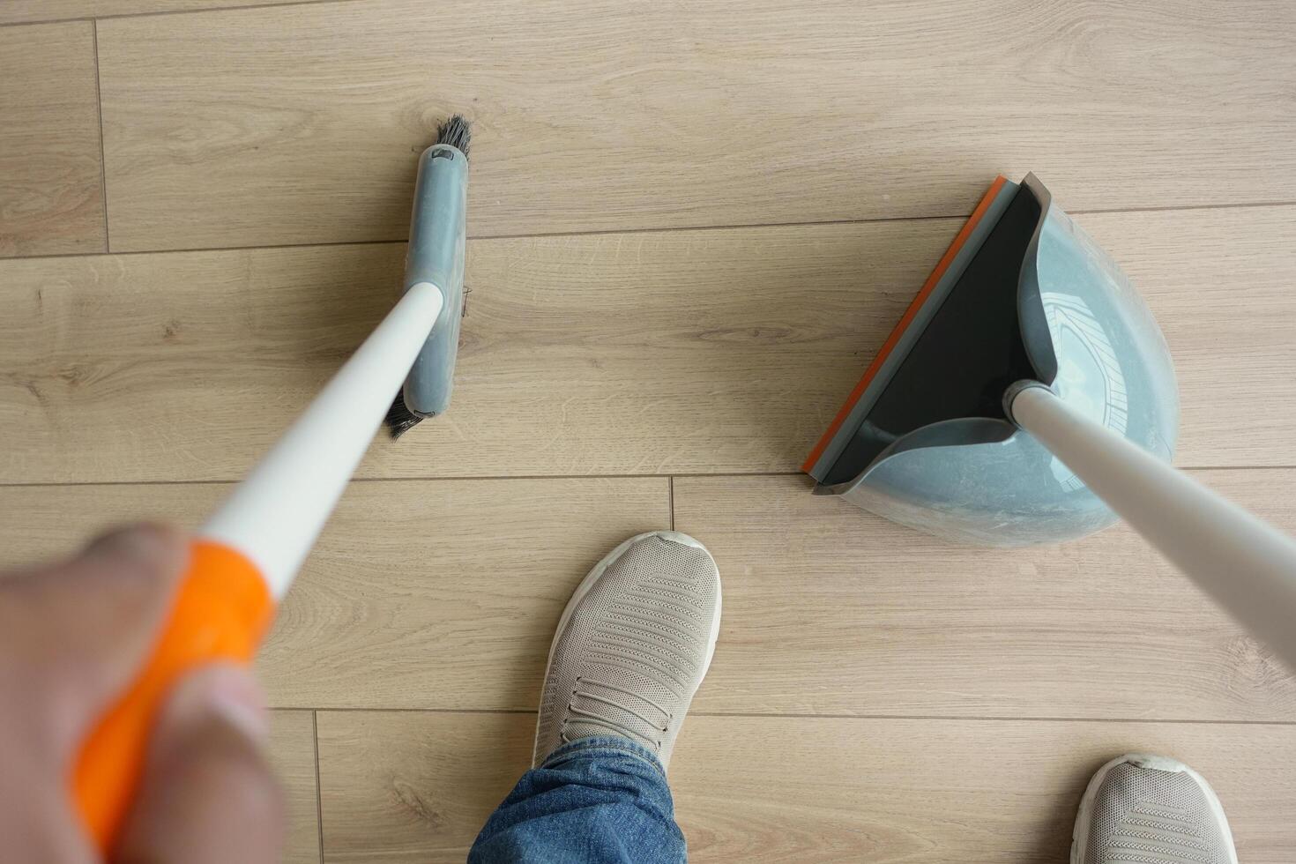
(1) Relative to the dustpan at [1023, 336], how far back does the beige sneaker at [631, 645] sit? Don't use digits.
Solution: Seven inches
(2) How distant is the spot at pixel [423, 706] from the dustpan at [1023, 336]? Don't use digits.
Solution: Twenty inches
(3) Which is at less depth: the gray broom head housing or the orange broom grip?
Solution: The orange broom grip
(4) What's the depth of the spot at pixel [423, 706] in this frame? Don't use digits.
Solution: Thirty-four inches
